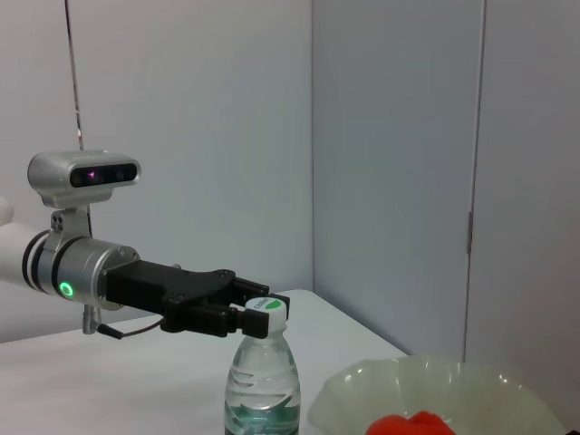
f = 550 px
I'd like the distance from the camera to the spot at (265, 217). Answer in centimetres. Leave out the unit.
92.2
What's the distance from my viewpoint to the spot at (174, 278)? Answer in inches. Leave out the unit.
17.8
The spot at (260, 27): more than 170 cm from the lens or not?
no
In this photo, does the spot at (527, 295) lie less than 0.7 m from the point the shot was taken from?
yes
